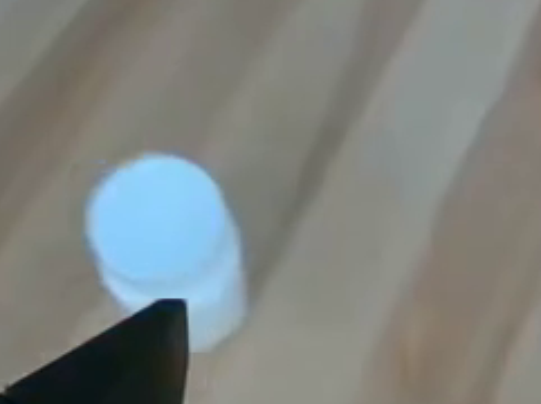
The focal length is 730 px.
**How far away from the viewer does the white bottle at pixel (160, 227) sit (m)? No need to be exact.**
0.19

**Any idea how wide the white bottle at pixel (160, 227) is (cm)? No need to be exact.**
4

